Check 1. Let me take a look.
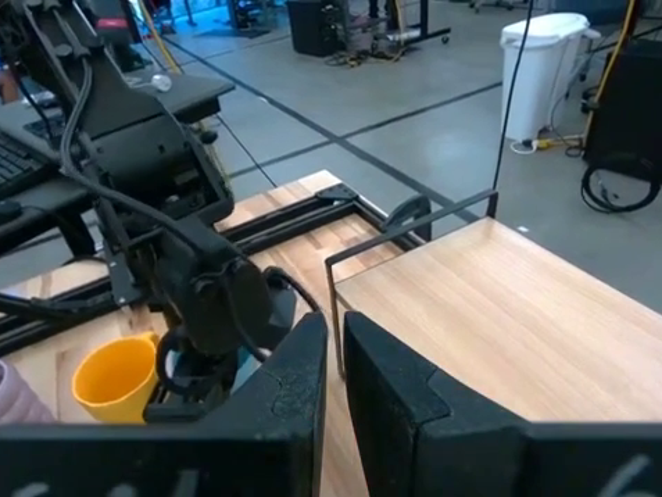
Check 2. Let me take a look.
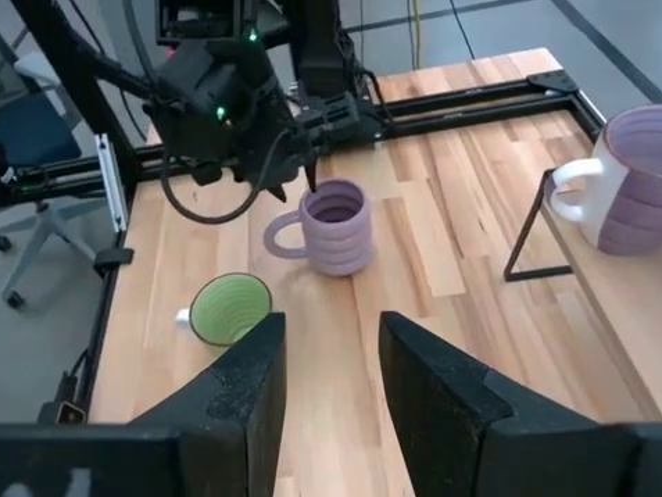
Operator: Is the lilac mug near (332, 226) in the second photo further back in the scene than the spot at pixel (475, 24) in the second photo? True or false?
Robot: False.
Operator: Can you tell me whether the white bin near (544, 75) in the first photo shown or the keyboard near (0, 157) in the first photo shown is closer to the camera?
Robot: The keyboard is in front.
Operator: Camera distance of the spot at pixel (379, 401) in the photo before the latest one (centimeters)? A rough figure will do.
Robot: Around 8 centimeters.
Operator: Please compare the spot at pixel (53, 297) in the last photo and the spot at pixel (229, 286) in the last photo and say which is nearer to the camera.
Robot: The spot at pixel (229, 286) in the last photo is the nearer one.
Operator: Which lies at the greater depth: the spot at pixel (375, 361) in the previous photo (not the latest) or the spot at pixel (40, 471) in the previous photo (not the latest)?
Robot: The spot at pixel (375, 361) in the previous photo (not the latest) is further away.
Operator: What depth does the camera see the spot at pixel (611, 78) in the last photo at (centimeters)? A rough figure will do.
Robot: That's 216 centimeters.
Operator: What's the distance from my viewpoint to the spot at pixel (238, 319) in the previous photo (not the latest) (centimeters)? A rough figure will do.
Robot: I'd estimate 29 centimeters.
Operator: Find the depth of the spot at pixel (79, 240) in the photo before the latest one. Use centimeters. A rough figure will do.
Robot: 91 centimeters, roughly.
